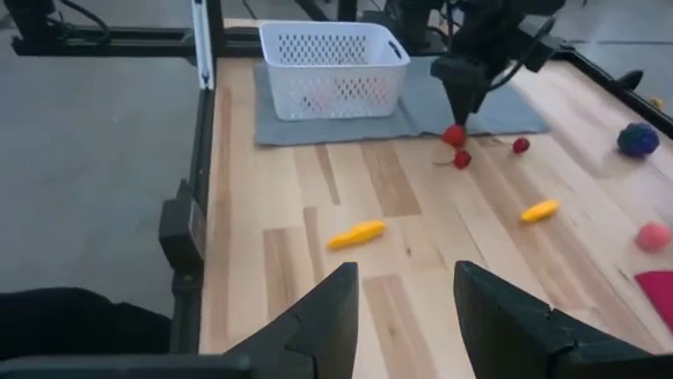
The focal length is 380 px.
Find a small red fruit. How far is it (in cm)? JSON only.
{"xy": [454, 135], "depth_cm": 52.0}
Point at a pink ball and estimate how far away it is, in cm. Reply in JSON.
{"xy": [655, 233], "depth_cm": 42.0}
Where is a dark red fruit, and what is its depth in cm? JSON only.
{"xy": [461, 160], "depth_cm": 48.8}
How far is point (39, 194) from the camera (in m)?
1.399
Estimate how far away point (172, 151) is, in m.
1.661
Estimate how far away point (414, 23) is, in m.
0.694
